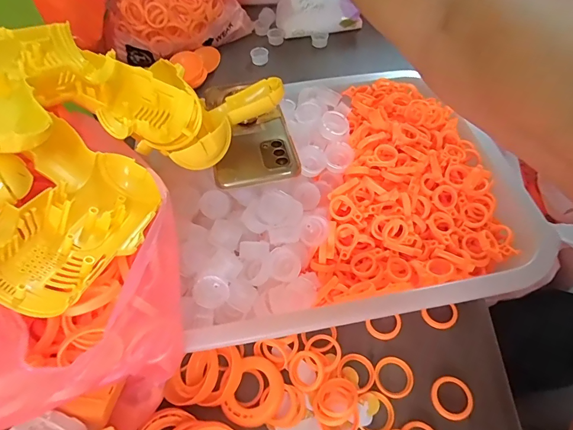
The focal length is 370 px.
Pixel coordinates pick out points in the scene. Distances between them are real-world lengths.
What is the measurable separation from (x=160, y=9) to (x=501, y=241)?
1.832 feet

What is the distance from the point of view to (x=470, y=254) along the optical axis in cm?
34.8

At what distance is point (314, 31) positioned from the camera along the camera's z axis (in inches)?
26.19

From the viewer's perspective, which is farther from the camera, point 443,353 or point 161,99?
point 443,353

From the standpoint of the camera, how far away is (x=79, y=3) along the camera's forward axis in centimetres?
49.3

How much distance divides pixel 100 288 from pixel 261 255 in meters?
0.140

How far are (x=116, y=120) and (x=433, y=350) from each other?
0.352 meters

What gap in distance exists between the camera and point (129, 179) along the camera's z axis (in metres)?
0.298

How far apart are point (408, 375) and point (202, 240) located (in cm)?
22.8

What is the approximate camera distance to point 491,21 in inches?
8.74

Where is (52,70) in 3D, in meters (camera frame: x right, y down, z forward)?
(-0.170, -0.105, 0.273)

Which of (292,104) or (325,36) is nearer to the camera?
(292,104)

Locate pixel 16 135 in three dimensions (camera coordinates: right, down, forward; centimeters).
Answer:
(-15.1, -4.4, 21.0)

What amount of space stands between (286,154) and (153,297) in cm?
16.9

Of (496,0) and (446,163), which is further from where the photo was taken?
(446,163)

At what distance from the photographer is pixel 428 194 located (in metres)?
0.369

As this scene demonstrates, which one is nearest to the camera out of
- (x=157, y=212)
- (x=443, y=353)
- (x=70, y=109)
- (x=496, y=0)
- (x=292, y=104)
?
(x=496, y=0)

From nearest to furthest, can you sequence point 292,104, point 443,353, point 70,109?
1. point 70,109
2. point 443,353
3. point 292,104

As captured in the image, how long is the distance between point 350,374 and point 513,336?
40.3 centimetres

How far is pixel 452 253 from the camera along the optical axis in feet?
1.119

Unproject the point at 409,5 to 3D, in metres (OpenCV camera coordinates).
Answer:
(0.087, -0.148, 0.262)

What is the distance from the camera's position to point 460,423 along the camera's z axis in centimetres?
32.5

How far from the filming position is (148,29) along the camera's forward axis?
22.83 inches
